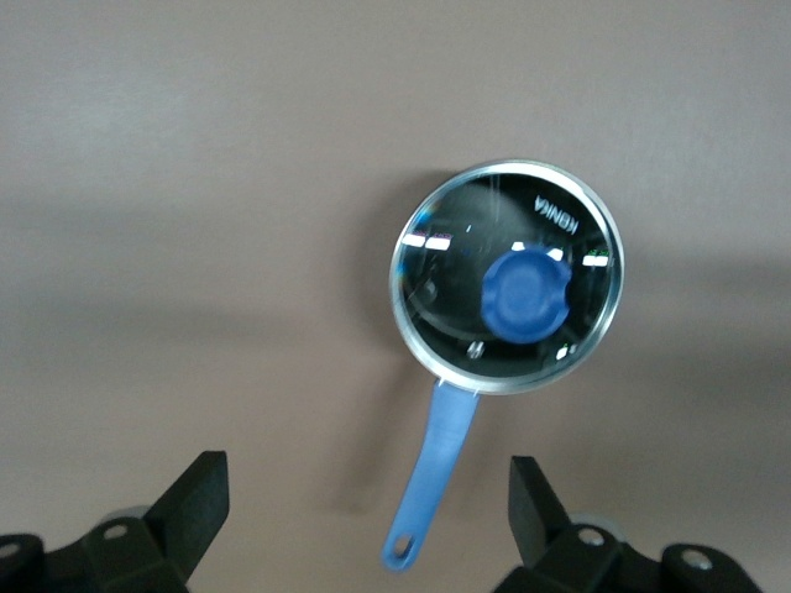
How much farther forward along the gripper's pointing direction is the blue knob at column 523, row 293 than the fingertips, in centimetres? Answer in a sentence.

To be level with the blue knob at column 523, row 293, the gripper must still advance 14.5 centimetres.

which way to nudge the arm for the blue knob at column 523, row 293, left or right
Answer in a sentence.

Relative to the gripper, the blue knob at column 523, row 293 is on the right.

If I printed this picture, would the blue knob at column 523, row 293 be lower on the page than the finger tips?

No.

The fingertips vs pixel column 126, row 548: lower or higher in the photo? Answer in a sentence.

The fingertips are higher in the photo.

